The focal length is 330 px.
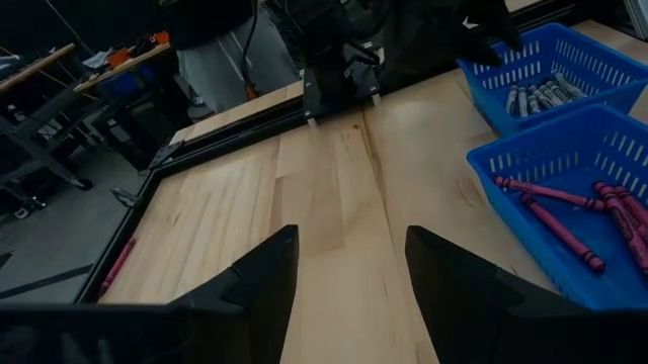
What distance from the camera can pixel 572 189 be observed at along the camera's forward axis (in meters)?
0.28

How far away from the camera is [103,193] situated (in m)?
2.73

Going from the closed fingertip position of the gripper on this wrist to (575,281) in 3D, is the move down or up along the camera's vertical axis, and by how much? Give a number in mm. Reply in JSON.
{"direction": "down", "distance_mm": 35}

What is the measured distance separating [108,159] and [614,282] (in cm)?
390.5

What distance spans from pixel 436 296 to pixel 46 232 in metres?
3.44

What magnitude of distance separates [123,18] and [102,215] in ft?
7.31

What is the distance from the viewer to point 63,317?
34mm

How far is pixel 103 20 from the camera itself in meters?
3.38

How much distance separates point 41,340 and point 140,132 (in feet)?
9.71

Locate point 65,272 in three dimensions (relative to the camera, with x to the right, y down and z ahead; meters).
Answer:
(-1.663, 0.560, 2.069)

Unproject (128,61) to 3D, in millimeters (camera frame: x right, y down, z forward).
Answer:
(-1488, -930, 2441)

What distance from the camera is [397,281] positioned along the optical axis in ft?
0.93

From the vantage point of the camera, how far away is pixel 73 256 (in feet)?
7.14

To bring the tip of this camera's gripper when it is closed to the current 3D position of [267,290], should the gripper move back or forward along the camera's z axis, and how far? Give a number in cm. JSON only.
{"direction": "back", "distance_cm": 4.2}

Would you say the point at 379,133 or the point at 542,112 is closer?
the point at 542,112

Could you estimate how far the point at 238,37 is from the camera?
1.25 metres

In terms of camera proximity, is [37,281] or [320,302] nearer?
[320,302]

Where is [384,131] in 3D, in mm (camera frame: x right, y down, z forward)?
(78, -72, 444)

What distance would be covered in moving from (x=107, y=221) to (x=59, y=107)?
152.8 centimetres

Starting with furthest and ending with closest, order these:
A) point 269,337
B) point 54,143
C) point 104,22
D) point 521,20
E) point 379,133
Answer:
point 104,22
point 54,143
point 521,20
point 379,133
point 269,337

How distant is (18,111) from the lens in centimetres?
302.0

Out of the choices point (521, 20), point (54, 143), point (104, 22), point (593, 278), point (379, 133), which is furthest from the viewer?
point (104, 22)

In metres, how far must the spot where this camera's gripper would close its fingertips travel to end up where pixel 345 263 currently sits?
0.21

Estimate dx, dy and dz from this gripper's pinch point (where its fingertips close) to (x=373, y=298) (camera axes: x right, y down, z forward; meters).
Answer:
(0.030, 0.078, 0.170)

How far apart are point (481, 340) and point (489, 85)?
16.05 inches

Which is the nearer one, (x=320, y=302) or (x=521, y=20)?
(x=320, y=302)

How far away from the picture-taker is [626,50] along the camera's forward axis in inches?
14.94
